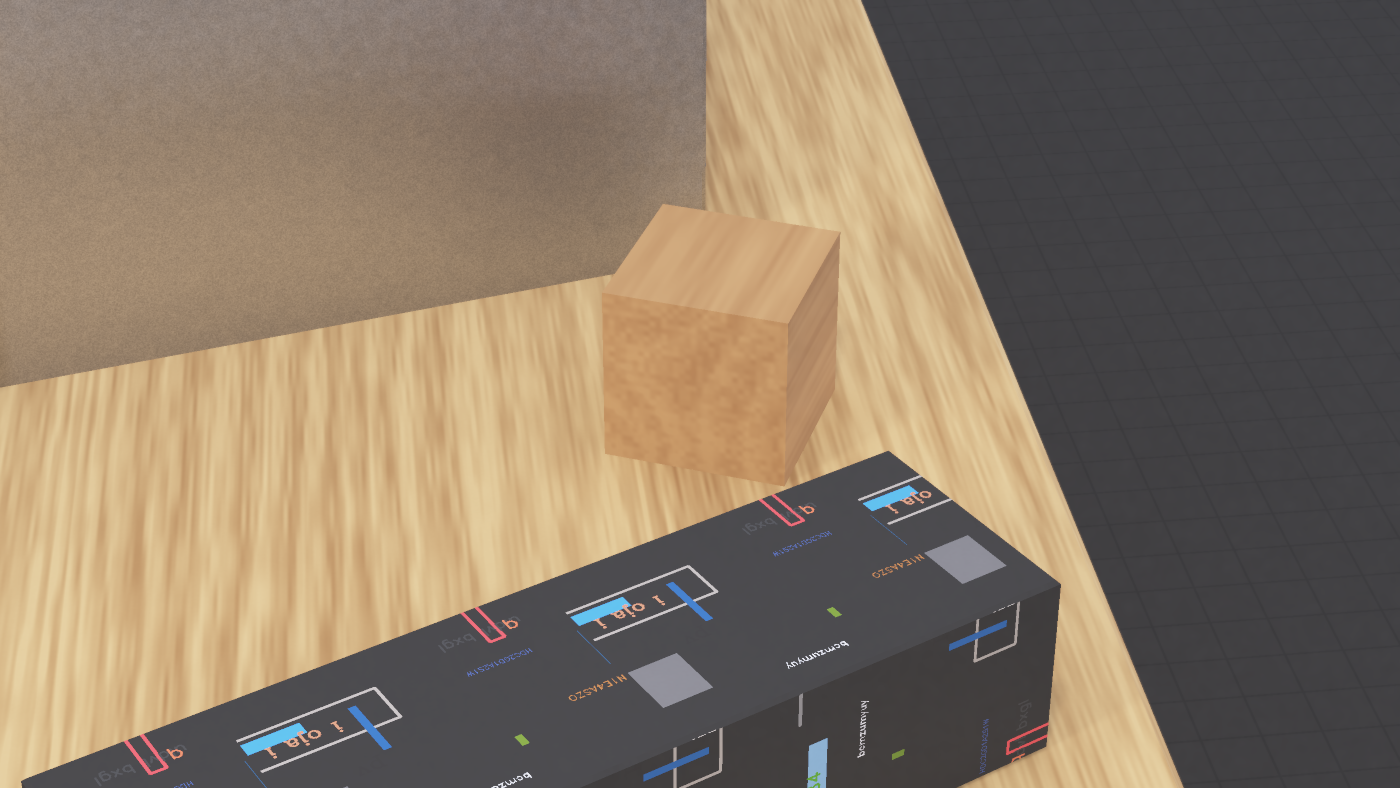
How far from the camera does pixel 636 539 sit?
1.900 ft

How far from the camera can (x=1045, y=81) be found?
2.599 metres

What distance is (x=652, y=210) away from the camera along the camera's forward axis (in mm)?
666

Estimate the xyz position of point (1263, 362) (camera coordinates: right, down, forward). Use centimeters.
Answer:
(44.2, -2.5, 218.2)

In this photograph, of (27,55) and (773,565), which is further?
(27,55)

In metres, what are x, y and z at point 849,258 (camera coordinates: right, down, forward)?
(0.036, -0.033, 0.678)

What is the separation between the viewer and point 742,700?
1.548 ft

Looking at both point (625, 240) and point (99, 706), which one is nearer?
point (99, 706)

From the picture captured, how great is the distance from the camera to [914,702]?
1.618 feet

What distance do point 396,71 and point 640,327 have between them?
0.089 metres

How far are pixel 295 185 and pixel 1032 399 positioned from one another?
154.8 cm

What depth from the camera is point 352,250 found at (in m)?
0.642

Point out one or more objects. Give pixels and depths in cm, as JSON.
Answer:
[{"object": "block", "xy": [720, 343], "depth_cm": 58.1}]

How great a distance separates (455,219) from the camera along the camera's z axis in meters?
0.648

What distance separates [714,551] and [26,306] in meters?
0.195

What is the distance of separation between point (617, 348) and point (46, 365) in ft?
0.446

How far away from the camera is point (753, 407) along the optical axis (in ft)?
1.927

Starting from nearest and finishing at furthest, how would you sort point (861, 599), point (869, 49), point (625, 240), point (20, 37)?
point (861, 599), point (20, 37), point (625, 240), point (869, 49)
